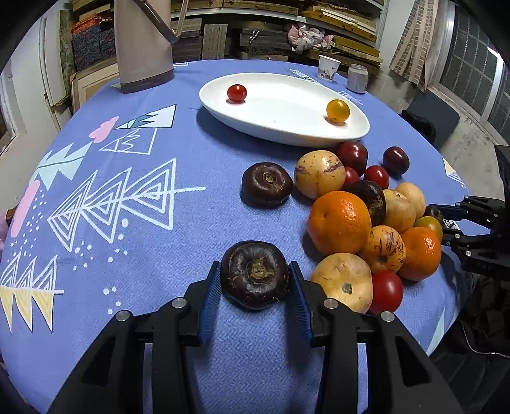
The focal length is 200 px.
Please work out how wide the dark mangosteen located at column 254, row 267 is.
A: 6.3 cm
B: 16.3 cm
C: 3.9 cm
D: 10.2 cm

C

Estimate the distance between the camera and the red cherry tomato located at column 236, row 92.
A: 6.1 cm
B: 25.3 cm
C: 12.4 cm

B

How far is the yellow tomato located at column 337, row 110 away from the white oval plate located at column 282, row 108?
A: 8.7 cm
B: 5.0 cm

A

